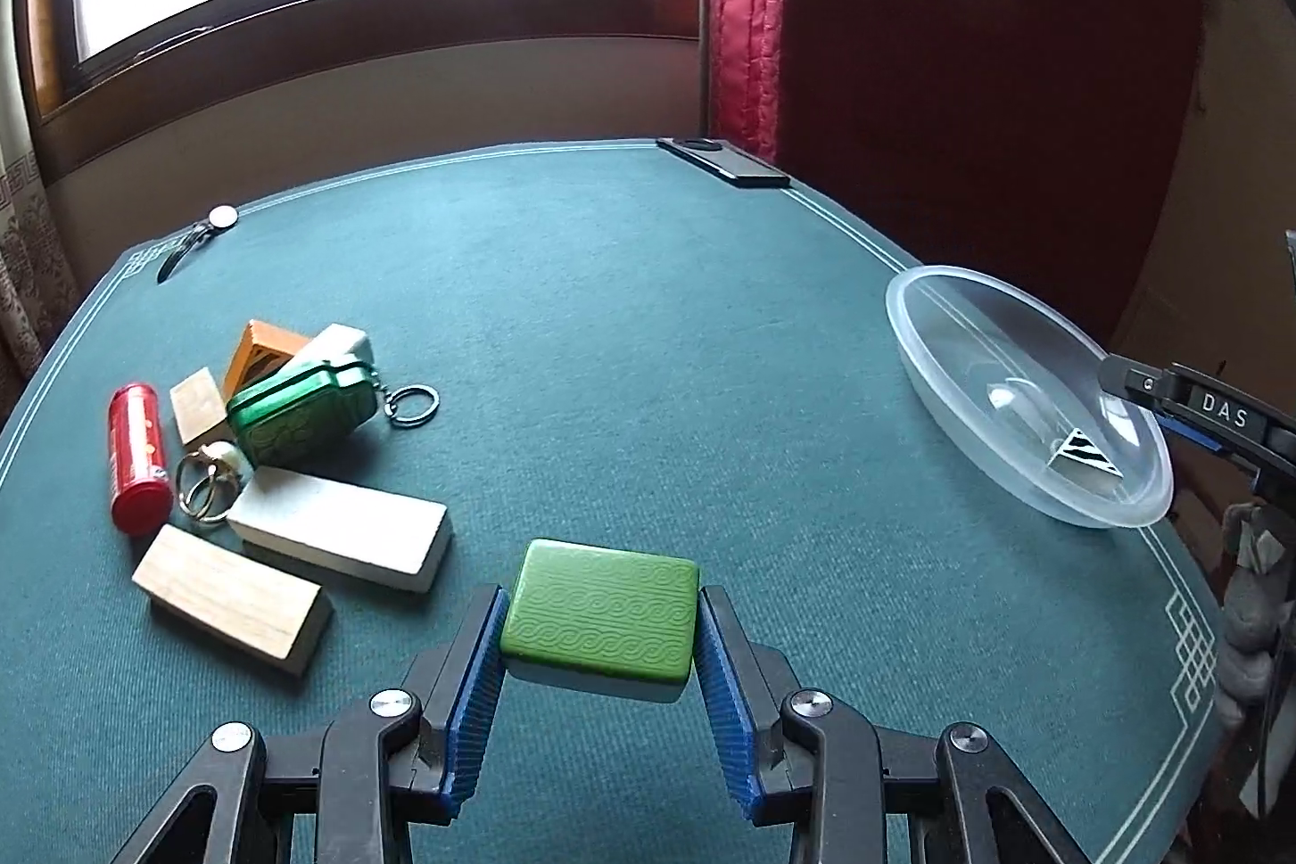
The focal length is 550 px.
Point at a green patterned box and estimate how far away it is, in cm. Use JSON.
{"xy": [593, 621], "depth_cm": 10.5}
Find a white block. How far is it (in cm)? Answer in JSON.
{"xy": [360, 532], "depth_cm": 17.9}
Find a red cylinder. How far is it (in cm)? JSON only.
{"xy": [142, 496], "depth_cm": 17.4}
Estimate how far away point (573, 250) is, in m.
0.349
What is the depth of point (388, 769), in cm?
6.5
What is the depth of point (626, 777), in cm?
14.1
